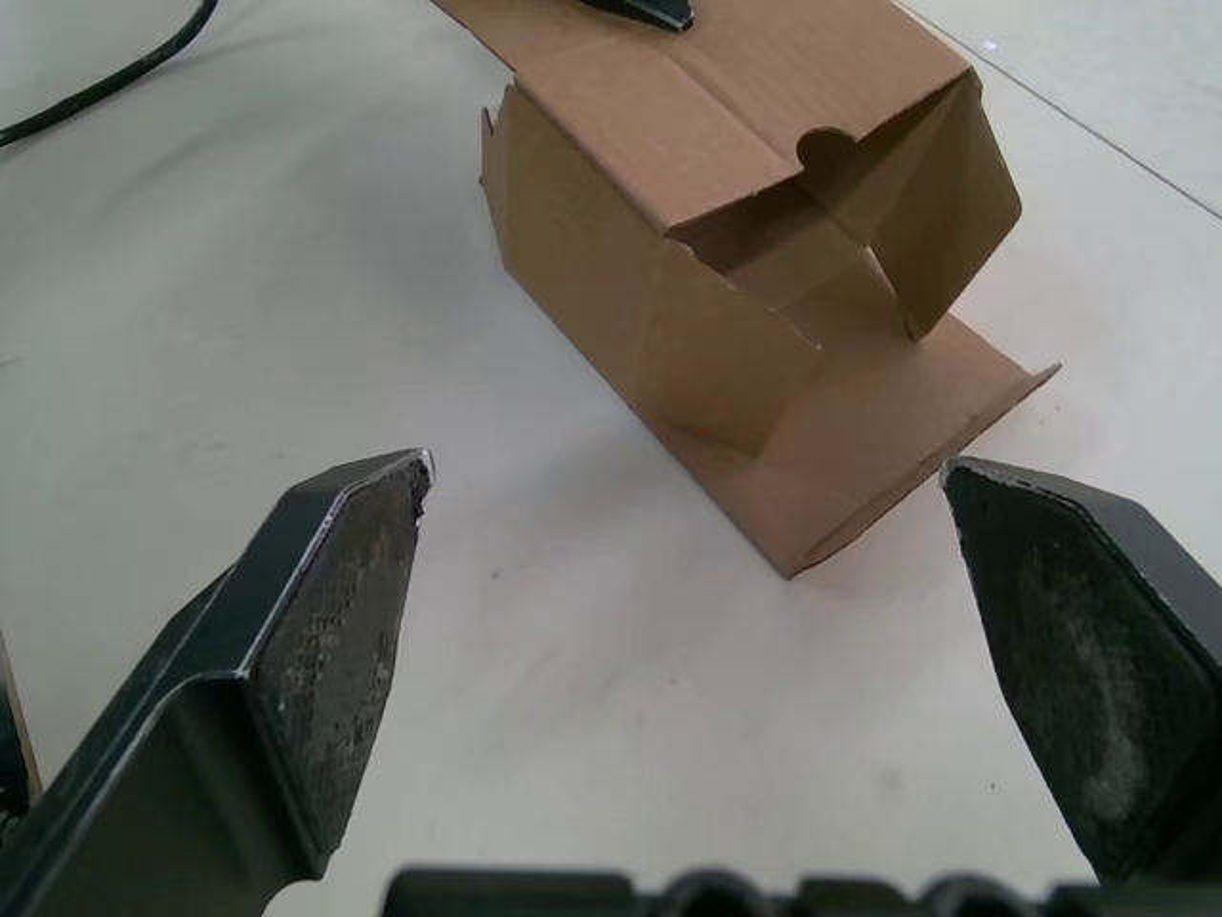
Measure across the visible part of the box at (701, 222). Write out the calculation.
Actual size ≈ 13.1 cm
Opposite edges: (568, 333), (929, 35)
Apparent size = √((929 - 568)² + (333 - 35)²) = 468 px
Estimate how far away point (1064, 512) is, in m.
0.075
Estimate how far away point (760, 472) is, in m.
0.207
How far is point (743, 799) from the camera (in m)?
0.160
